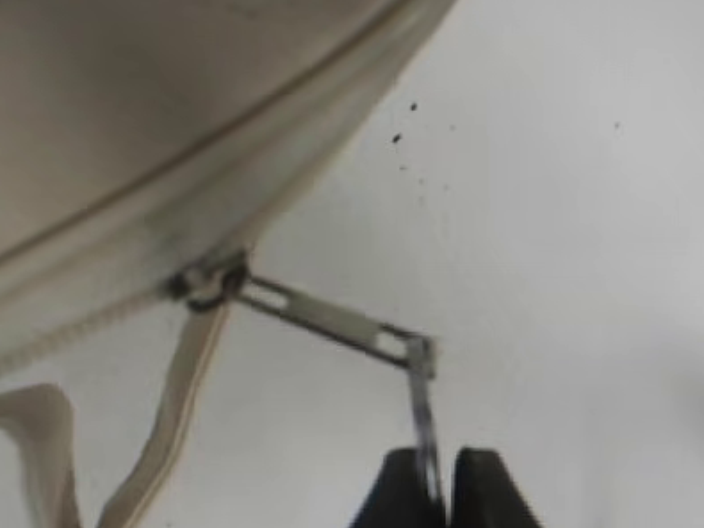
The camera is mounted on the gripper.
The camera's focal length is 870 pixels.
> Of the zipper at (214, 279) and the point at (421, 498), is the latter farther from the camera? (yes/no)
No.
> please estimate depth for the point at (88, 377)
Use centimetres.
24.4cm.
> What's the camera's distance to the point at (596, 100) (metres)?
0.287m.
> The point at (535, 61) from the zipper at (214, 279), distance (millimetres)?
124mm.
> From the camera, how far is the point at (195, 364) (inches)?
9.9in.
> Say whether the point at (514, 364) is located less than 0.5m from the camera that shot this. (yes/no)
Yes.
